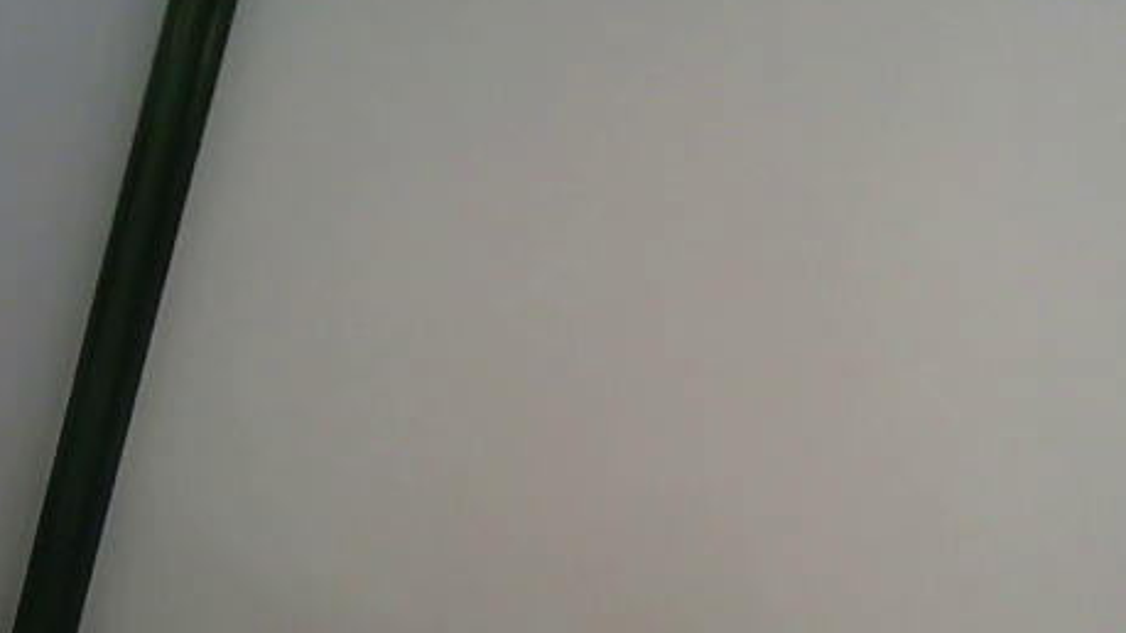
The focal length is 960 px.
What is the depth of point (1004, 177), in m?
0.412
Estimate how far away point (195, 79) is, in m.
0.619
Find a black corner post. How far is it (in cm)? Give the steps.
Position in the image: (50, 567)
Endpoints: (66, 403), (128, 418)
Apparent size = √((128 - 66)² + (418 - 403)²) = 64 px
Real size ≈ 4.1 cm
Depth = focal length · real size / apparent size = 960 · 4.1 / 64 = 61.5 cm
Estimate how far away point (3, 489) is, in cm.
63.4
